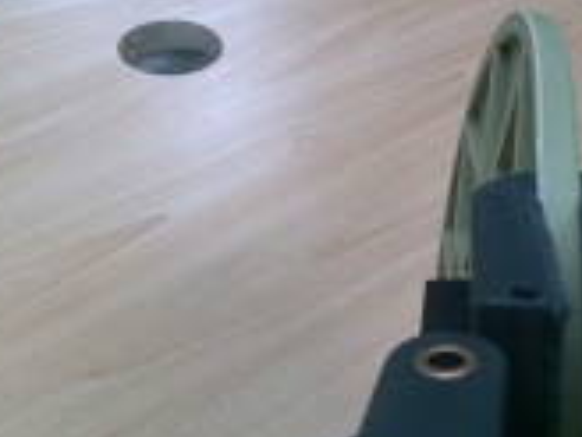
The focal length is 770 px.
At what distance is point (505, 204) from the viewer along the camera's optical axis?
9.8 centimetres

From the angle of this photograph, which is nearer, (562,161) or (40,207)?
(562,161)

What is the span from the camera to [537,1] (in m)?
0.46

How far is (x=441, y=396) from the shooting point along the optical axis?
0.218 feet

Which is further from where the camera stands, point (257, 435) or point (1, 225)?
point (1, 225)

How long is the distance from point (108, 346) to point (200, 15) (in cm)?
21.1

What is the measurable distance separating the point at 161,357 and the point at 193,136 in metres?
0.12

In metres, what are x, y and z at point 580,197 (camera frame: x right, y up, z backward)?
(0.040, 0.003, -0.101)

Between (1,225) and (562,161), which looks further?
(1,225)

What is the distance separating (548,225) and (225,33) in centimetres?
35.0

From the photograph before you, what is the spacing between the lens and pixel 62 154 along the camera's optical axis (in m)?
0.35

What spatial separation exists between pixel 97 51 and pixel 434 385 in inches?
14.36

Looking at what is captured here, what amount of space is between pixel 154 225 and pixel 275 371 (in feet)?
0.28

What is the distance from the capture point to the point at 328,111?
376 mm

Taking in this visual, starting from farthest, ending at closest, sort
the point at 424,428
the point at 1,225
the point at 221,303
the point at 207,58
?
the point at 207,58 → the point at 1,225 → the point at 221,303 → the point at 424,428

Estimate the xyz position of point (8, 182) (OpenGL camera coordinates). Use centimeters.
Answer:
(-10.8, 1.4, -33.8)

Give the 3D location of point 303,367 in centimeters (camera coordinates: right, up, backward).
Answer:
(0.5, -5.2, -27.5)

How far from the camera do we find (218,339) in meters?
0.28

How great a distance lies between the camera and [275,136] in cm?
36.1

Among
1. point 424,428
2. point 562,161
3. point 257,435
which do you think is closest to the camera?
point 424,428

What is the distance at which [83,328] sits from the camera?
0.29 m

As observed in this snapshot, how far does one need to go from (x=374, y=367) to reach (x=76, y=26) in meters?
0.25

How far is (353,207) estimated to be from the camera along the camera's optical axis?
330mm
